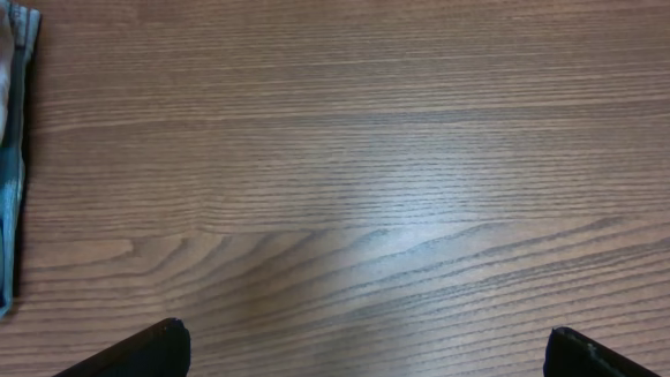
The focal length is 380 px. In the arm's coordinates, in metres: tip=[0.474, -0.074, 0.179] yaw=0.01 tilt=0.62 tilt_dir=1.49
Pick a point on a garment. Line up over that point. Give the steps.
Garment: at (21, 19)
Spot straight below the gripper: (352, 294)
Error right in the image: about -0.250 m
Error up in the image: about 0.201 m
Image right, in the arm's axes = (cos(yaw), sin(yaw)) = (cos(0.01), sin(0.01)) = (1.000, 0.010)
Image up, in the arm's axes = (-sin(yaw), cos(yaw)) = (-0.010, 1.000)
Move = error right * image right + error up * image up = -0.250 * (1.000, 0.010) + 0.201 * (-0.010, 1.000) = (-0.252, 0.199) m
Target = tip + move = (0.474, -0.074) + (-0.252, 0.199) = (0.222, 0.125) m
Distance to move = sqrt((-0.252)^2 + 0.199^2) = 0.321 m
Already lined up (within 0.02 m)? 0.321 >= 0.02, so no
